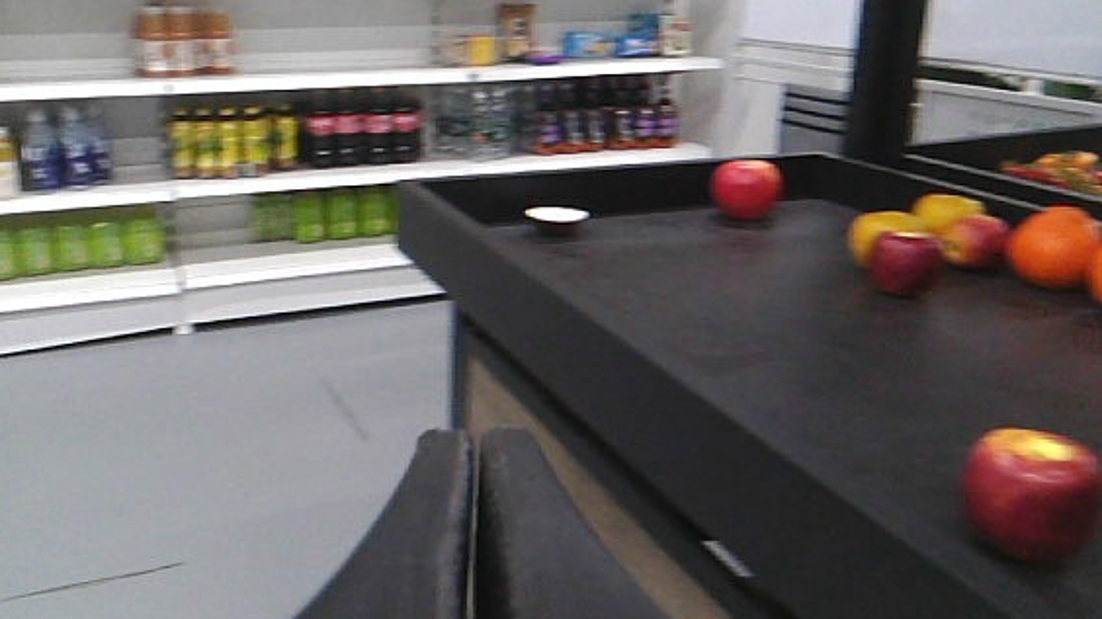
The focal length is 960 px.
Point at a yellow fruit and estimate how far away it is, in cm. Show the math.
Position in the image: (876, 221)
Opposite edges: (849, 247), (911, 213)
Apparent size = sqrt((911 - 849)^2 + (247 - 213)^2) = 71 px
True size ≈ 8.5 cm
Distance = focal length * true size / apparent size = 960 * 8.5 / 71 = 114.9 cm
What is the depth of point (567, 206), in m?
1.44
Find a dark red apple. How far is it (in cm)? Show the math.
Position in the image: (905, 258)
Opposite edges: (904, 231), (904, 295)
Apparent size = 295 - 231 = 64 px
True size ≈ 7.3 cm
Distance = focal length * true size / apparent size = 960 * 7.3 / 64 = 109.5 cm
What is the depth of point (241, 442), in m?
2.23
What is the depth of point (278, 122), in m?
3.02
